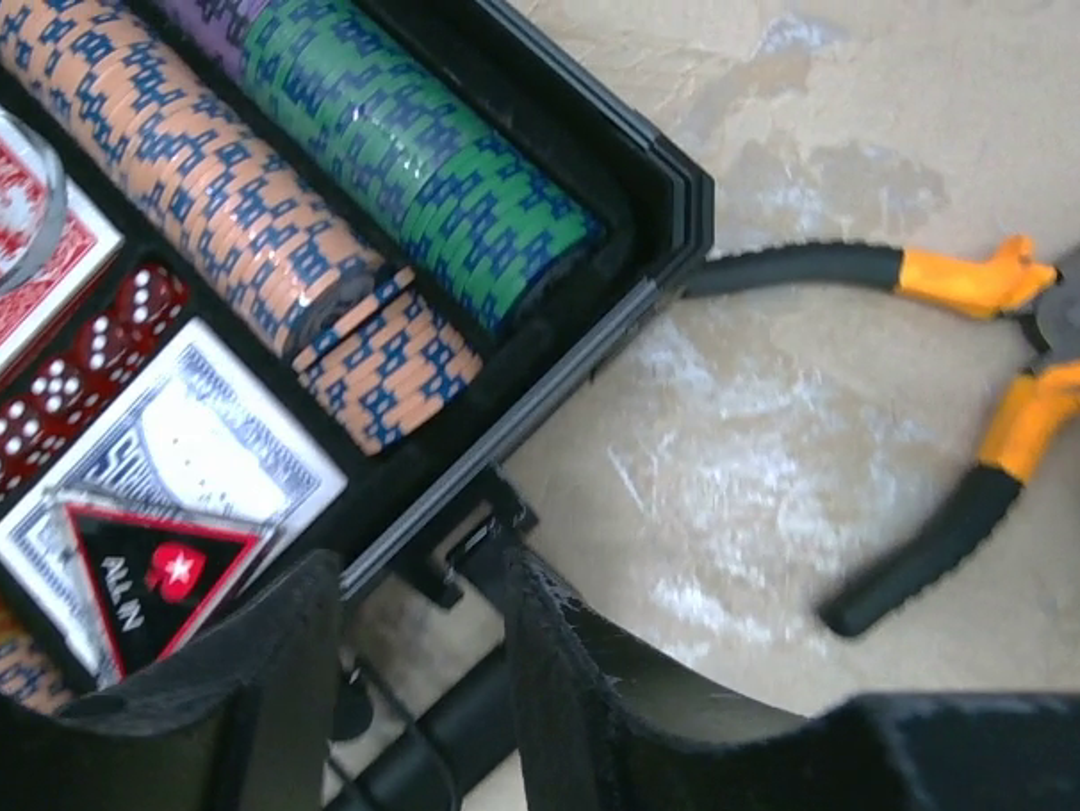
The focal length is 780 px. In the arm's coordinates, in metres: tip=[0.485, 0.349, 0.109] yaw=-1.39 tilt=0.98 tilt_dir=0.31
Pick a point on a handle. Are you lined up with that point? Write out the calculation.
Handle: at (1057, 393)
Where the gripper would land if lowered vertically: (455, 571)
Offset right in the image ≈ 0.151 m
Offset up in the image ≈ 0.044 m
Image right, in the arm's axes = (cos(yaw), sin(yaw)) = (cos(-1.39), sin(-1.39)) = (0.180, -0.984)
Image up, in the arm's axes = (-sin(yaw), cos(yaw)) = (0.984, 0.180)
Move = offset right × image right + offset up × image up = 0.151 × (0.180, -0.984) + 0.044 × (0.984, 0.180) = (0.070, -0.141) m
New position = tip + move = (0.485, 0.349) + (0.070, -0.141) = (0.555, 0.208) m
Length of the move = √(0.070² + (-0.141)²) = 0.157 m
Lined up (within 0.02 m)? 0.157 ≥ 0.02, so no
